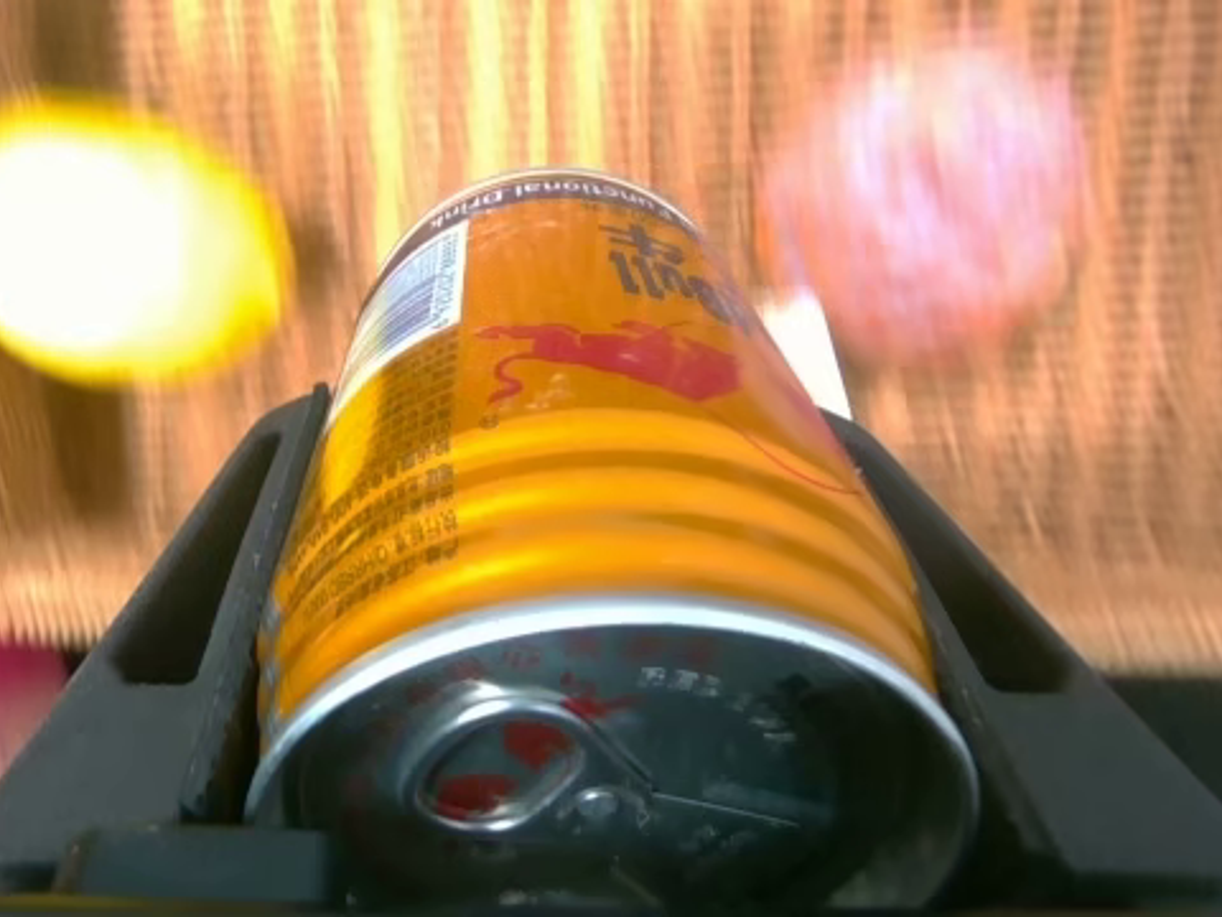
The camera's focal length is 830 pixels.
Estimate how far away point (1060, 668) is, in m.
0.082
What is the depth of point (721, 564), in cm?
6.8
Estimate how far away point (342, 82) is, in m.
0.239
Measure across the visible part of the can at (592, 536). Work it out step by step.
Actual size ≈ 6.2 cm
Opposite edges: (291, 534), (897, 540)
Apparent size = sqrt((897 - 291)^2 + (540 - 534)^2) = 606 px
